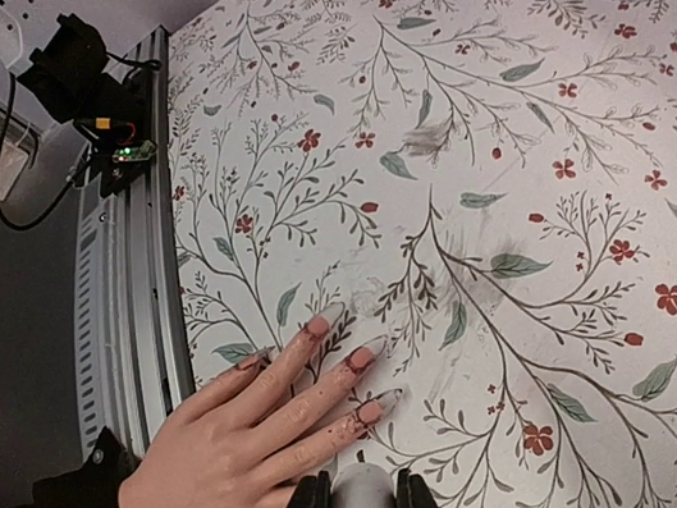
Query: Depth of the spot at (x=424, y=413) from the viewer?
A. 13.6 centimetres B. 20.4 centimetres
Result: B.
Query: what depth is the spot at (x=469, y=65) at
A. 55.9 centimetres B. 14.0 centimetres C. 111.5 centimetres D. 28.0 centimetres
Result: D.
Query: How much distance separates the camera from the spot at (x=580, y=493)?
A. 15.6 centimetres B. 61.5 centimetres C. 30.9 centimetres
Result: A.
Query: Is distance camera to the spot at (x=522, y=390) smaller than 12 centimetres?
A. No B. Yes
Result: A.
Query: Distance of the spot at (x=238, y=399) from the lens?
A. 14.9 centimetres B. 22.1 centimetres C. 10.1 centimetres D. 32.6 centimetres
Result: B.
